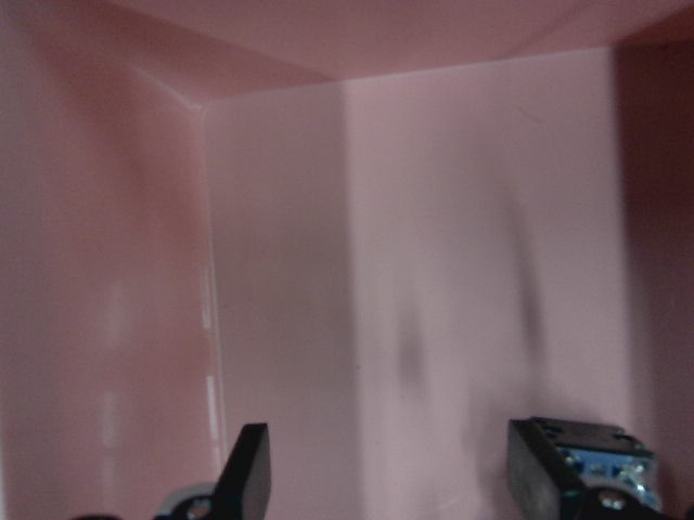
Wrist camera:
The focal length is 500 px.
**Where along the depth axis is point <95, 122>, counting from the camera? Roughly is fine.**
It's 15 centimeters away.

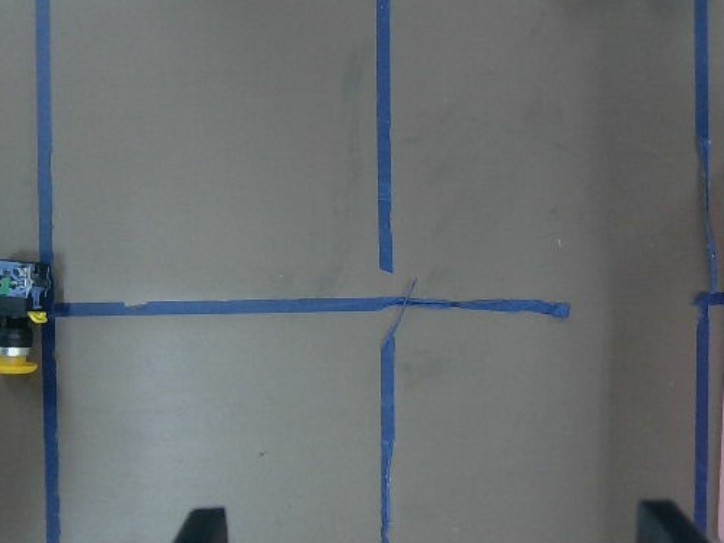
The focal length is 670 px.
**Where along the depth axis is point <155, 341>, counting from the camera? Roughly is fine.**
It's 49 centimeters away.

